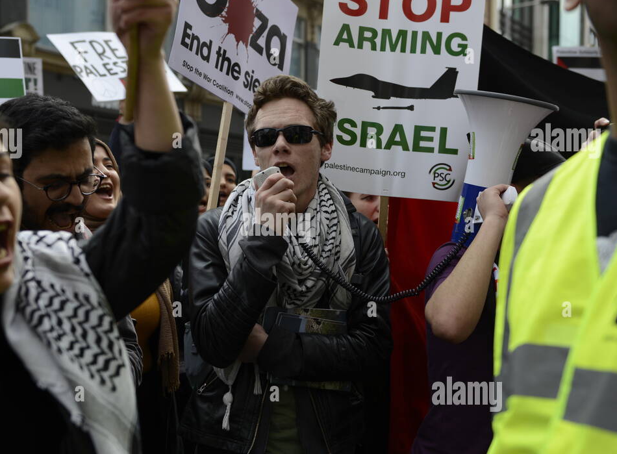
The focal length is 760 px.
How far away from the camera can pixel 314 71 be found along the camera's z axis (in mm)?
19849

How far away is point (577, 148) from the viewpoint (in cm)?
375

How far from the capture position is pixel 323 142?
110 inches

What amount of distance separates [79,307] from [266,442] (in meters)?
1.11

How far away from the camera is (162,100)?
4.81 ft

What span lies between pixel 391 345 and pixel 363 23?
5.14 ft

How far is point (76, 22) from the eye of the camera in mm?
13799

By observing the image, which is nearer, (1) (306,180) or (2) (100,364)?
(2) (100,364)

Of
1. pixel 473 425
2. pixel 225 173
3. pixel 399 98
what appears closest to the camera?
pixel 473 425

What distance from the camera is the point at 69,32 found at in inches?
547

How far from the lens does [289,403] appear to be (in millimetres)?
2421

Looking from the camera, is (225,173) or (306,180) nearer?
(306,180)

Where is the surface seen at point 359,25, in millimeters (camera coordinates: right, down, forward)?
(227, -905, 3446)

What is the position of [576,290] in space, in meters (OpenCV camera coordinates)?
(0.43, 0.10, 1.23)

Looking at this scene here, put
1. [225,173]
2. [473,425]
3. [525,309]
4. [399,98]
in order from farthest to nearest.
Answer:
[225,173]
[399,98]
[473,425]
[525,309]

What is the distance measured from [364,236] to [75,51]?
322 centimetres

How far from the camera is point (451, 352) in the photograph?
2411 mm

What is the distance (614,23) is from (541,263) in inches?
15.8

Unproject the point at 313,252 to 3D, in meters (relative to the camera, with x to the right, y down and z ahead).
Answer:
(0.02, 0.08, 2.53)

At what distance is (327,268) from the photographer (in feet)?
8.27

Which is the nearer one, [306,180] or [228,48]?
[306,180]

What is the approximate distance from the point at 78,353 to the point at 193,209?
1.19ft

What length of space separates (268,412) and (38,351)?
1.15 meters
